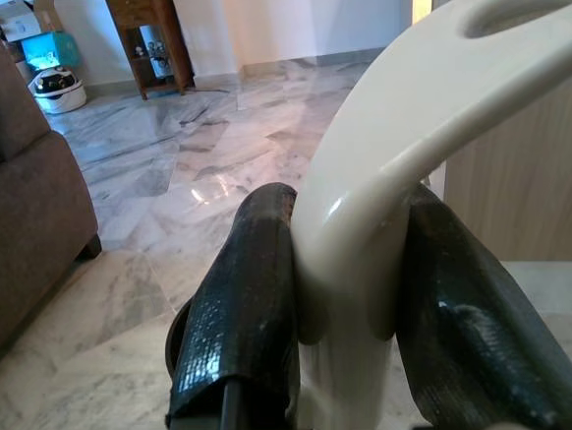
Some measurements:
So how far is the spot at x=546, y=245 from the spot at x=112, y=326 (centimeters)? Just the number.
118.7
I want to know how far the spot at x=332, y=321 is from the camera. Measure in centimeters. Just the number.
7.1
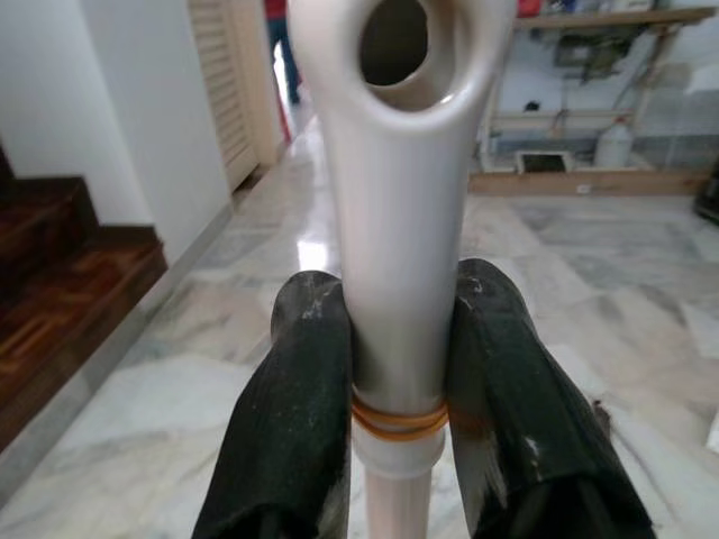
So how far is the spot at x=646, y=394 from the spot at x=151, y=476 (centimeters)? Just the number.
109.5
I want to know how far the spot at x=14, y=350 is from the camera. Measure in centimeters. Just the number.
102.7
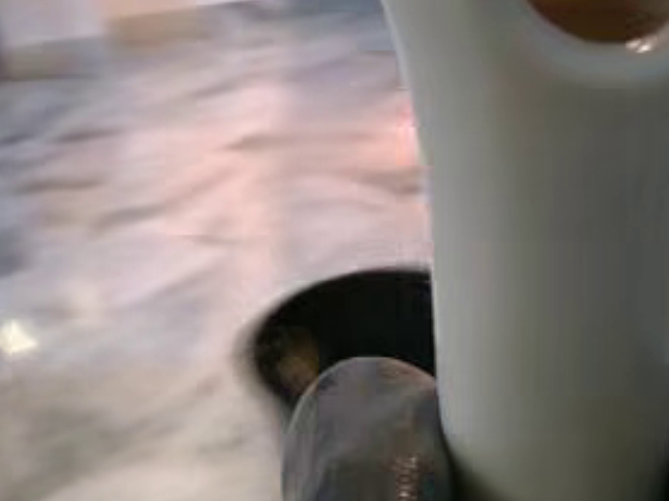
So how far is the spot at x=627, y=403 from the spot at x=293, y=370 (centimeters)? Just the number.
100.6
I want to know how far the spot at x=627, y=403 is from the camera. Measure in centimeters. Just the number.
7.2
